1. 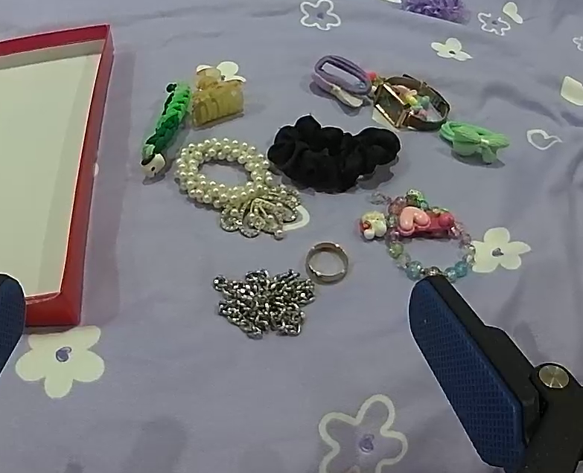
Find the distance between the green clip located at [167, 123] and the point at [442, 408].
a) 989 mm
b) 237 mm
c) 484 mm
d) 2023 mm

b) 237 mm

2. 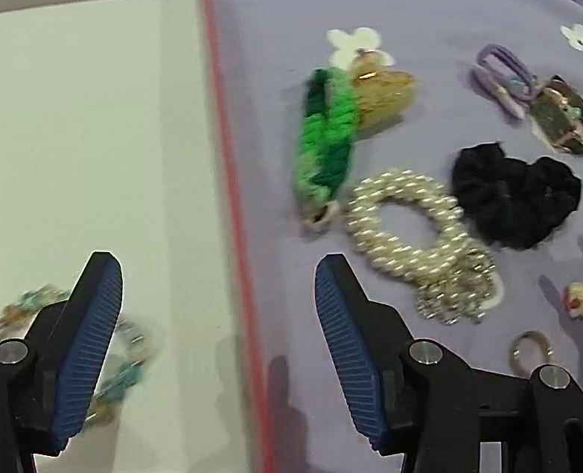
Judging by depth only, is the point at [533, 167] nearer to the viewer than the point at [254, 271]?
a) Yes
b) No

b) No

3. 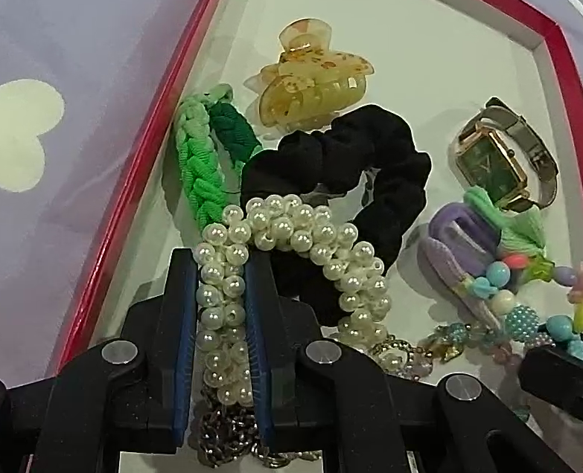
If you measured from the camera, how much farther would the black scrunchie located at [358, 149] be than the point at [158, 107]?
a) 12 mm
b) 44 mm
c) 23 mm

c) 23 mm

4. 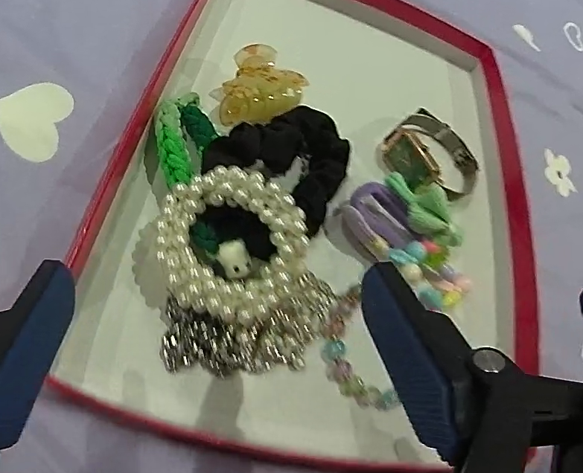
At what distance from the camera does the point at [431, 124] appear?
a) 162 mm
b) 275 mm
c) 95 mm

b) 275 mm

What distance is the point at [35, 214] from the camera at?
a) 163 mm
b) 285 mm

a) 163 mm

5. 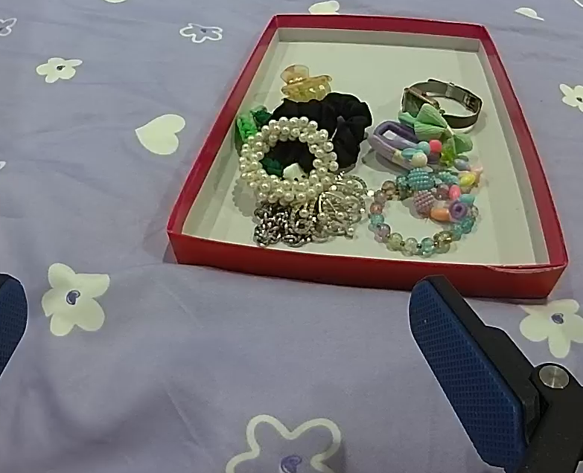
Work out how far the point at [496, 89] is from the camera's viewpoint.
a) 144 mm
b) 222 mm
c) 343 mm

c) 343 mm

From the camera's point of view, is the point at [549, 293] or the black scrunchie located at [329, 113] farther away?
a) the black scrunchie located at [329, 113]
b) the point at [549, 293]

a) the black scrunchie located at [329, 113]

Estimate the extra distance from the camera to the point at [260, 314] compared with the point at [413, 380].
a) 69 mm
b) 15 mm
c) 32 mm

c) 32 mm

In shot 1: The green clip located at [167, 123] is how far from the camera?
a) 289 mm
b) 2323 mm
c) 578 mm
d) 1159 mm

a) 289 mm

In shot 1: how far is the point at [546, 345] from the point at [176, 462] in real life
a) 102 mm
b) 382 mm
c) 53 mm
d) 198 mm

d) 198 mm

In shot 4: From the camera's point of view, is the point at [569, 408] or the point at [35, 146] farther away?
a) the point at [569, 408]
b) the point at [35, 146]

b) the point at [35, 146]

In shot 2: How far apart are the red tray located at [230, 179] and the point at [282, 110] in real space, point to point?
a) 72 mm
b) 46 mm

a) 72 mm

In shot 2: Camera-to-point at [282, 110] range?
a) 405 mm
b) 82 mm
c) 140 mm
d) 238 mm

d) 238 mm

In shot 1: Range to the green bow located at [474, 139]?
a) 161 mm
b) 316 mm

b) 316 mm

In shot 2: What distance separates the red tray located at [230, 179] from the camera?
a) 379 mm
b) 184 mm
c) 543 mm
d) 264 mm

b) 184 mm

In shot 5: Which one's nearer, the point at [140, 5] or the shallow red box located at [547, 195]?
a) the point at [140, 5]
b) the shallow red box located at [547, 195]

b) the shallow red box located at [547, 195]

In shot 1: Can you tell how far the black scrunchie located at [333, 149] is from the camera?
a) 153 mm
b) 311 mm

b) 311 mm

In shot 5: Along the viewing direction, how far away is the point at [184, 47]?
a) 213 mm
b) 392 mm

b) 392 mm

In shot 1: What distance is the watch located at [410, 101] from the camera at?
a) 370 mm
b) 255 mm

a) 370 mm

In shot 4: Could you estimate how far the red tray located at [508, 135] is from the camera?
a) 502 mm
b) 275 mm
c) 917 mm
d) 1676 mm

b) 275 mm

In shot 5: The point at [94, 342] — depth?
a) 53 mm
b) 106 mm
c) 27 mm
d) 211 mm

d) 211 mm

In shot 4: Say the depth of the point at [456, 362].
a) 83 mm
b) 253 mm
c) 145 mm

a) 83 mm

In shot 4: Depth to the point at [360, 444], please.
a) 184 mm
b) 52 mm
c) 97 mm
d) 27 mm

a) 184 mm

